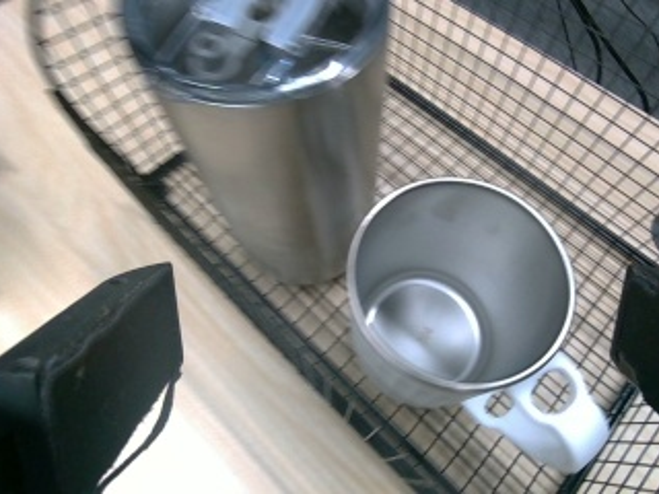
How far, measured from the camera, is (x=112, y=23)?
396mm

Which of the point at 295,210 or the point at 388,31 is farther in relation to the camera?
the point at 295,210

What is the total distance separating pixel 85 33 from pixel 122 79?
67mm

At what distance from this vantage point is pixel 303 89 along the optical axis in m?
0.129

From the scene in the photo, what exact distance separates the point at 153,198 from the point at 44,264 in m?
0.081

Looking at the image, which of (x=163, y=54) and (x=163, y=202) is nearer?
(x=163, y=54)

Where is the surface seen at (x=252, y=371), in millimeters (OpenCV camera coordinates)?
(-45, 73, 266)

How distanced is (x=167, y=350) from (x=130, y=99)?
1.088ft

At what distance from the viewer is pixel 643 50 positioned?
1.254 meters

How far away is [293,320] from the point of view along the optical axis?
27.8cm

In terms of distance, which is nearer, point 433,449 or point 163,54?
point 163,54

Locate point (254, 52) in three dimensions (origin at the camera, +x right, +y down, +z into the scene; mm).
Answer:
(-24, -63, 146)

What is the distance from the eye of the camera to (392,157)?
329mm

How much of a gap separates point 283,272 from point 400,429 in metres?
0.111

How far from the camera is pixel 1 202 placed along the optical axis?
32.2 cm

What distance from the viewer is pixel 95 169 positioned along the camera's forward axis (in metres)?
0.331

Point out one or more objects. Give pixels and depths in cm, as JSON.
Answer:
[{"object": "taller lidded tumbler", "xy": [270, 132], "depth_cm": 14.1}]

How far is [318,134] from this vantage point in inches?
5.82
